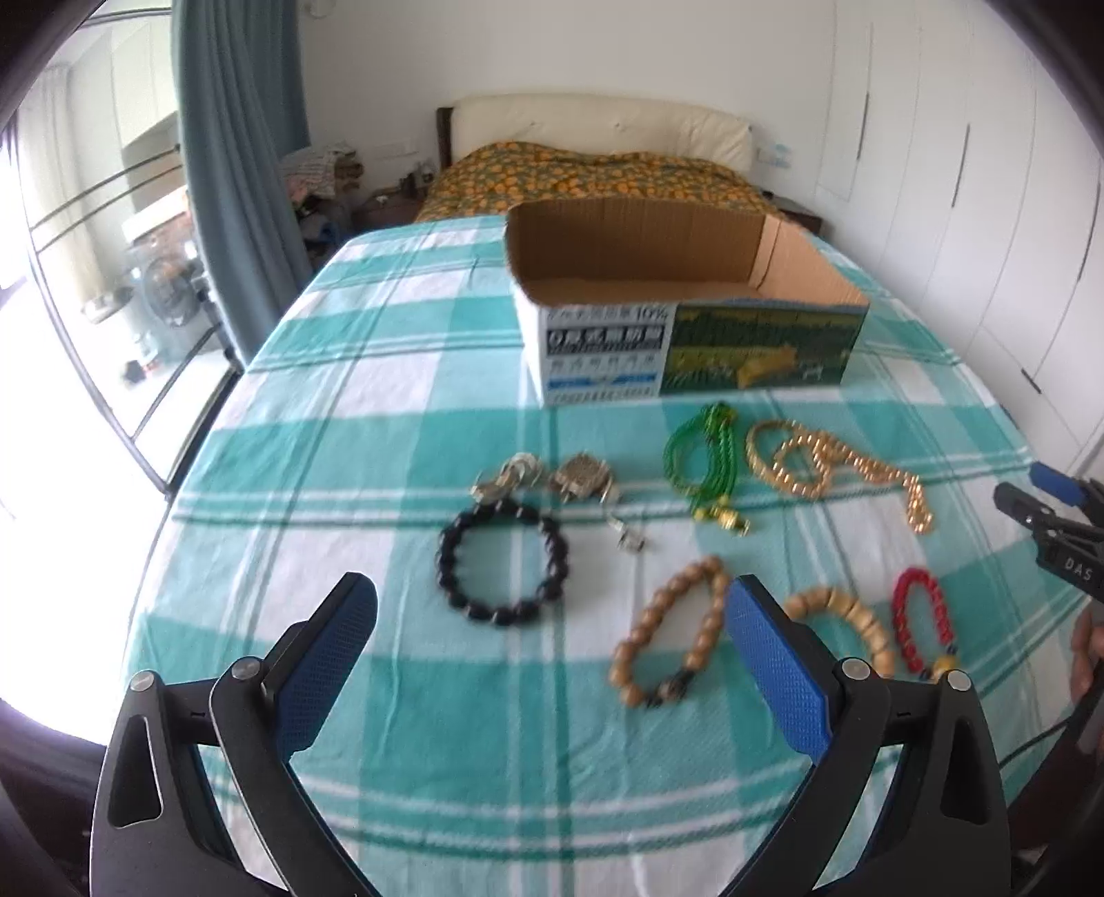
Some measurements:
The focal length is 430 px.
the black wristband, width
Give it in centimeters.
about 6.8 cm
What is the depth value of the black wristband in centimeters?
about 20.1 cm
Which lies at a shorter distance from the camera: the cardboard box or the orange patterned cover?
the cardboard box
